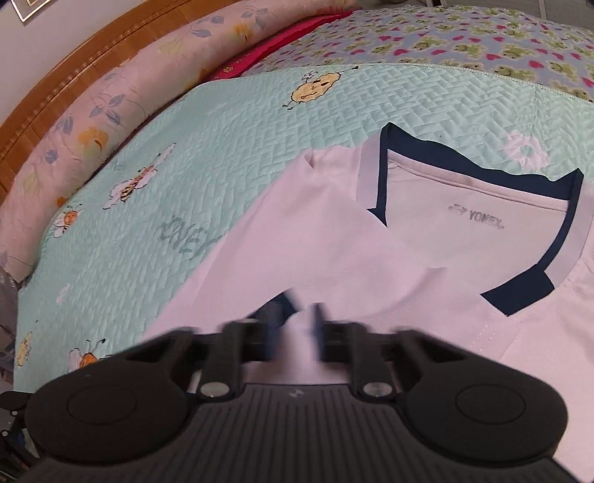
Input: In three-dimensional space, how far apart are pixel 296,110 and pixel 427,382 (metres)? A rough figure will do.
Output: Pixel 296,110 and pixel 427,382 are 0.38 m apart.
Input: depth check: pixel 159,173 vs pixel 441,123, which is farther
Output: Checking pixel 159,173 against pixel 441,123, the farther from the camera turns out to be pixel 159,173.
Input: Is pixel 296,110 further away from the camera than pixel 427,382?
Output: Yes.
